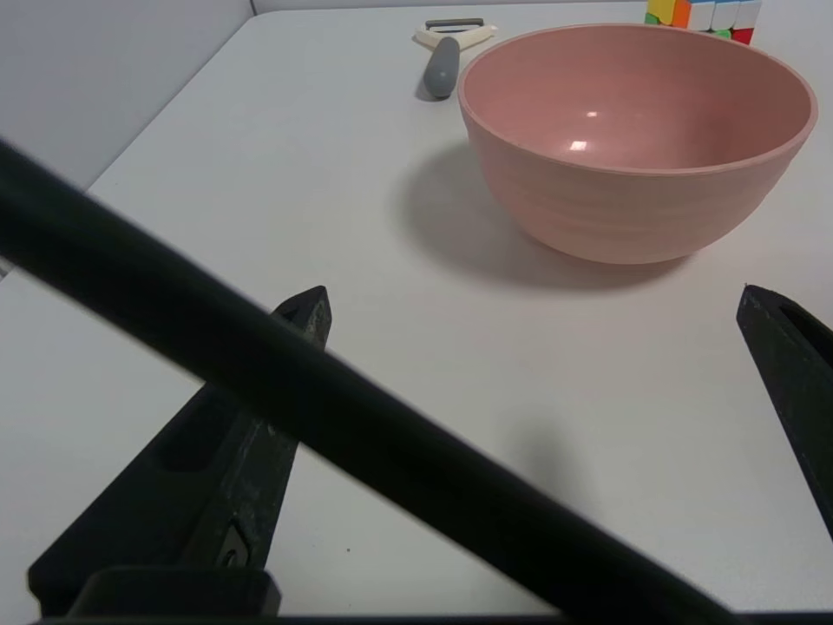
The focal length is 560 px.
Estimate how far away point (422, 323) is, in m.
0.245
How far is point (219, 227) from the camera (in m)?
0.302
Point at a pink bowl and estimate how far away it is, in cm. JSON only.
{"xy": [637, 142], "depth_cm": 31.0}
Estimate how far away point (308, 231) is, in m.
0.296
